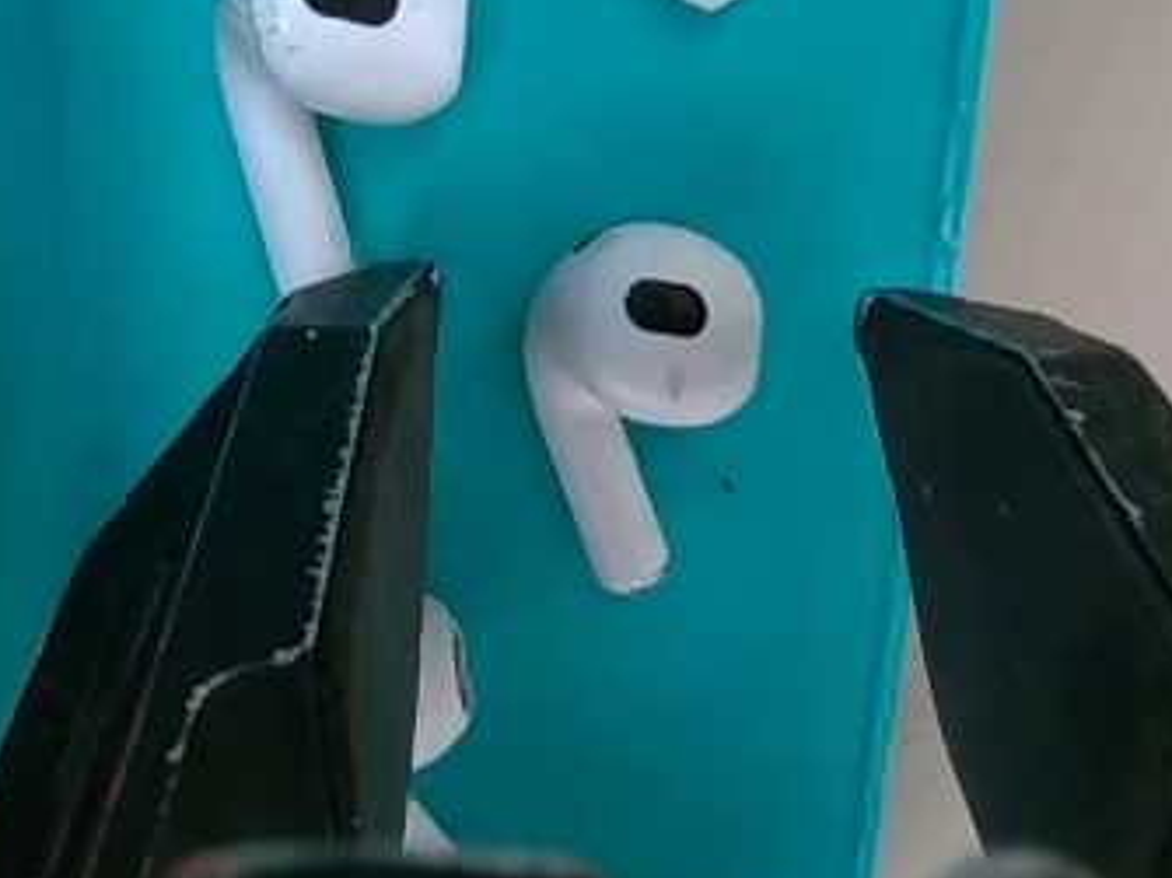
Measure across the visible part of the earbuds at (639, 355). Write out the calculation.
Physical size ≈ 2.4 cm
Edges: (567, 499), (699, 236)
Size in pixels = √((699 − 567)² + (499 − 236)²) = 294 px
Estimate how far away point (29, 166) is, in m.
0.10
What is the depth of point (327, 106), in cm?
9.6
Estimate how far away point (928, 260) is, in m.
0.11
